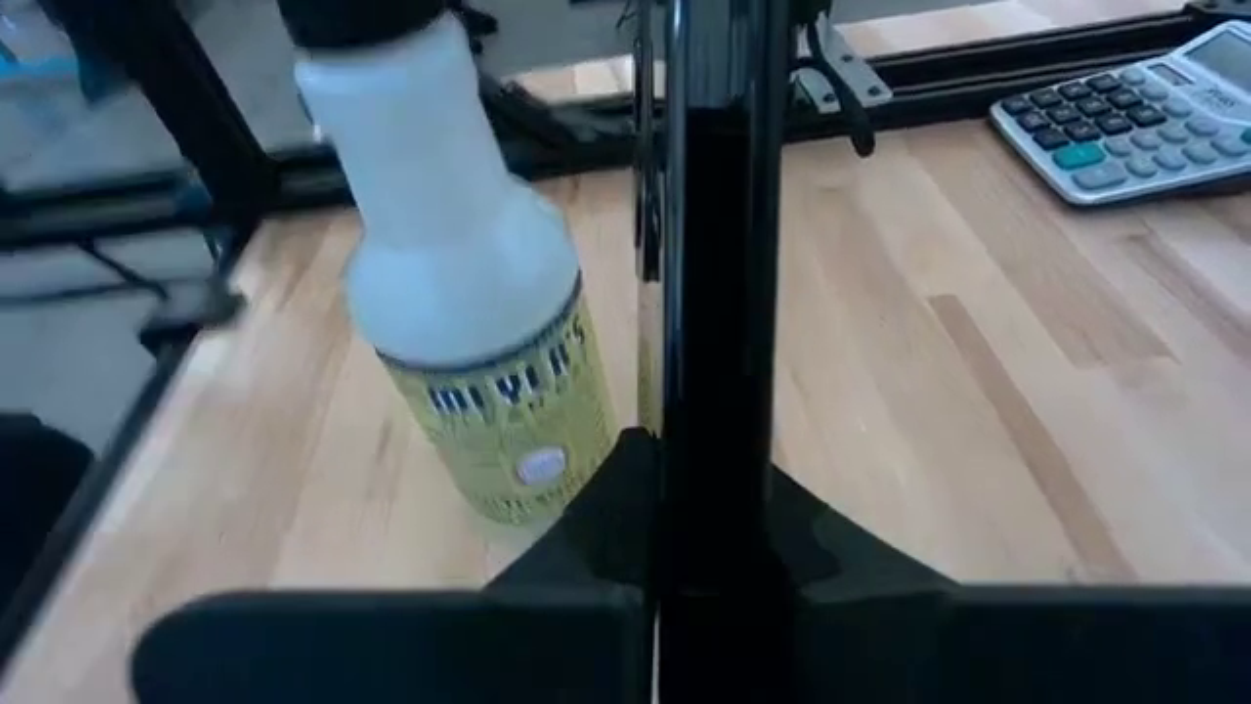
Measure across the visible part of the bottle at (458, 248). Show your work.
Actual size ≈ 6.3 cm
Edges: (344, 275), (565, 224)
Size in the image = √((565 - 344)² + (275 - 224)²) = 227 px
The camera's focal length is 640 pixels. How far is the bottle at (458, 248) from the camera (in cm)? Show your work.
Depth = focal length × actual size / size in the image = 640 × 6.3 / 227 = 17.8 cm
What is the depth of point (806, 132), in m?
0.421
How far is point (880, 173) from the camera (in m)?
0.390
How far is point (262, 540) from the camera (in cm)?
26.8
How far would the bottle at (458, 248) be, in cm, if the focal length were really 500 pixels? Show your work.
Depth = focal length × actual size / size in the image = 500 × 6.3 / 227 = 13.9 cm
